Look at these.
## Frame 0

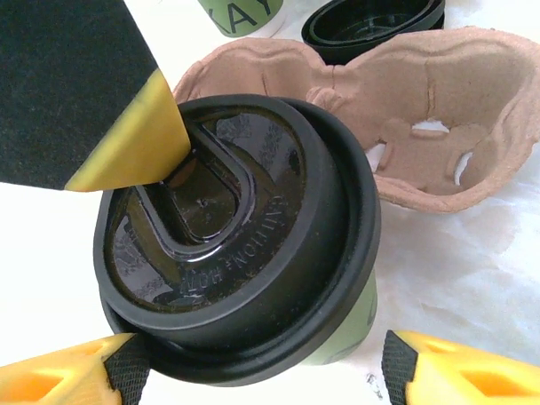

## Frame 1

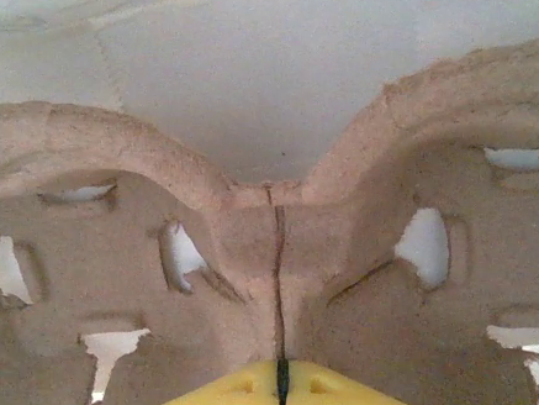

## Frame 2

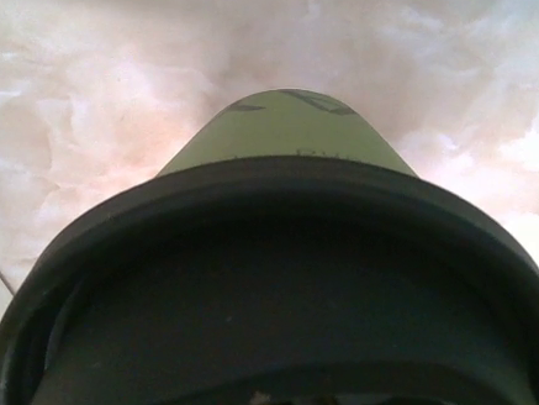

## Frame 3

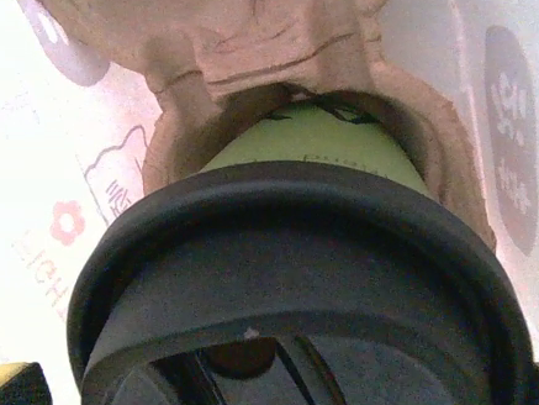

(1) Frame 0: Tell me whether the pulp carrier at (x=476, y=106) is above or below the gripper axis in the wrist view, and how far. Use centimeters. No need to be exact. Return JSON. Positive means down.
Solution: {"down_cm": -4}
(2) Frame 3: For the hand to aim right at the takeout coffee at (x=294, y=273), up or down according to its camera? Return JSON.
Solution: {"estimate": "up"}
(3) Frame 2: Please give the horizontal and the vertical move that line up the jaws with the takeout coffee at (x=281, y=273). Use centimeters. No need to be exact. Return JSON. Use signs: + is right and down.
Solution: {"right_cm": 0, "down_cm": -4}
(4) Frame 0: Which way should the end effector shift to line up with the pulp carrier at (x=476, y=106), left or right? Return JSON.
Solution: {"estimate": "right"}
